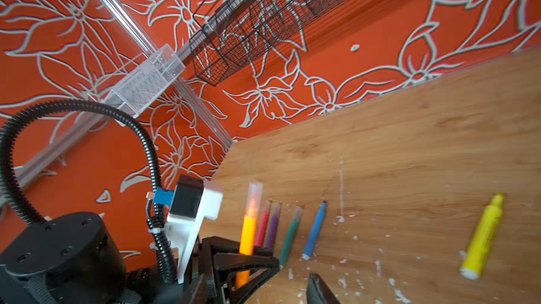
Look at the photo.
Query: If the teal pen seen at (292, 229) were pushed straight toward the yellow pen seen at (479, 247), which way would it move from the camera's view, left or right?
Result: right
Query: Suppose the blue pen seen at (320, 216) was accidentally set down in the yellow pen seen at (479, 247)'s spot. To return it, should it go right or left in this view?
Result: left
